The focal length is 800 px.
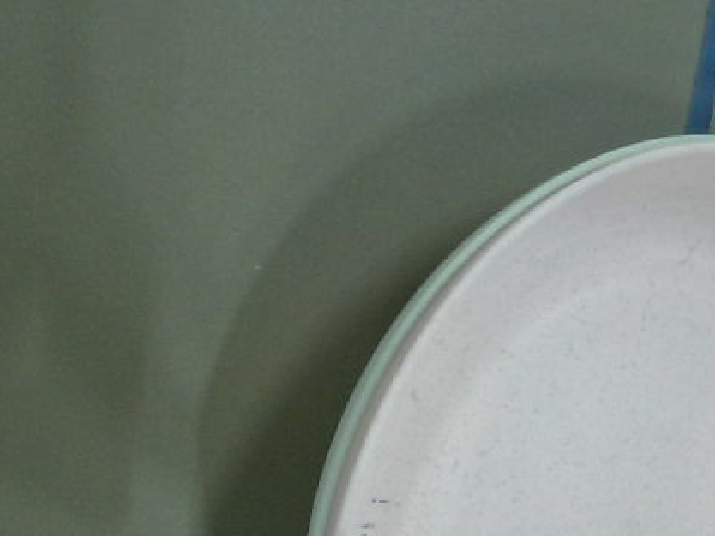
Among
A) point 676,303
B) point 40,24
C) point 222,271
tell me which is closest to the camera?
point 40,24

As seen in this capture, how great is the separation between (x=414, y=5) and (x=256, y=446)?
0.117m

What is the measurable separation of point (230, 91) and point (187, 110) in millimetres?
11

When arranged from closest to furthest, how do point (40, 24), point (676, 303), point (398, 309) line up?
point (40, 24), point (398, 309), point (676, 303)

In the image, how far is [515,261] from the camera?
19.6cm

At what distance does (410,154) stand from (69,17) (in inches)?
3.41

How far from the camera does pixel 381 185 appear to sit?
20.3cm

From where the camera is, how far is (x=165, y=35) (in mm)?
178

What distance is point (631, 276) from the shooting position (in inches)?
8.76

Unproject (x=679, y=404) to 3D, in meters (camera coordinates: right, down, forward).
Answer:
(0.095, 0.041, 0.236)

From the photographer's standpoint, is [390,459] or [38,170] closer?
[38,170]

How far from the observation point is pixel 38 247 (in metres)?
0.172

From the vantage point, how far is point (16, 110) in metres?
0.167

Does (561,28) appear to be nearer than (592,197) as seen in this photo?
No

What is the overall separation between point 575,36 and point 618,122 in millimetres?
28

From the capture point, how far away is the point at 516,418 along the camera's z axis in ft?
0.696

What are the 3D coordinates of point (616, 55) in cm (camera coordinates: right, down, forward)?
(7.3, -6.0, 23.0)

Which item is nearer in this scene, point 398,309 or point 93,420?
point 93,420

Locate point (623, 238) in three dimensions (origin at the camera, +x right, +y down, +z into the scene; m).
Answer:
(0.071, -0.008, 0.215)

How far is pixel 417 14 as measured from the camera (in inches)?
7.98

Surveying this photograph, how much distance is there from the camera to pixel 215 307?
7.45 inches

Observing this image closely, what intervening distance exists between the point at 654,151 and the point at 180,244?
117 millimetres

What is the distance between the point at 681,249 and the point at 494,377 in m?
0.068
